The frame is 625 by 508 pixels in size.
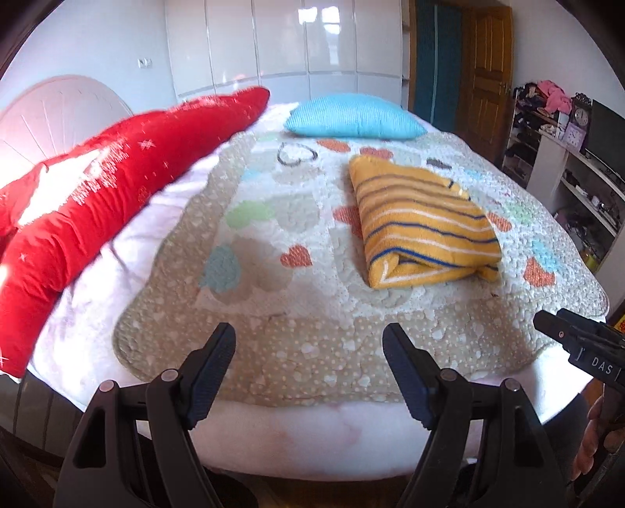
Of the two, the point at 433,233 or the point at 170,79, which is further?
the point at 170,79

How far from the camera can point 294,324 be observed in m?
0.25

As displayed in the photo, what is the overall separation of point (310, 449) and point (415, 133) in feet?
2.62

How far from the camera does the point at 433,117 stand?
2543mm

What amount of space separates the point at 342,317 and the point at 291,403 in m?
0.11

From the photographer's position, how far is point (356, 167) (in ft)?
1.36

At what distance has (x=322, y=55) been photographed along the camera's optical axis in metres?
1.48

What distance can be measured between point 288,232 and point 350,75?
2.06m

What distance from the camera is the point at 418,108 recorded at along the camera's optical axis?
8.085ft

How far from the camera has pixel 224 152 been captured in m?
0.63

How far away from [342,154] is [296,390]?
21.84 inches

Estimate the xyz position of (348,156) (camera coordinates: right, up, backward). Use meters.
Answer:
(0.099, 0.267, -0.567)

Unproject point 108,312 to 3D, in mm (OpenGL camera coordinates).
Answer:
(-300, -75, -259)

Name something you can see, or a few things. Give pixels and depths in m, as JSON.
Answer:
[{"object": "folded yellow striped garment", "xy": [422, 226], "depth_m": 0.261}, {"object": "blue pillow", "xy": [351, 121], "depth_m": 0.610}, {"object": "long red cushion", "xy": [116, 176], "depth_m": 0.362}]

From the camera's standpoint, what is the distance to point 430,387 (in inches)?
2.59

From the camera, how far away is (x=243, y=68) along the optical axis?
1.58 m

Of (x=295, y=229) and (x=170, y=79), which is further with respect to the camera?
(x=170, y=79)

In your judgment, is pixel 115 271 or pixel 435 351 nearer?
pixel 435 351
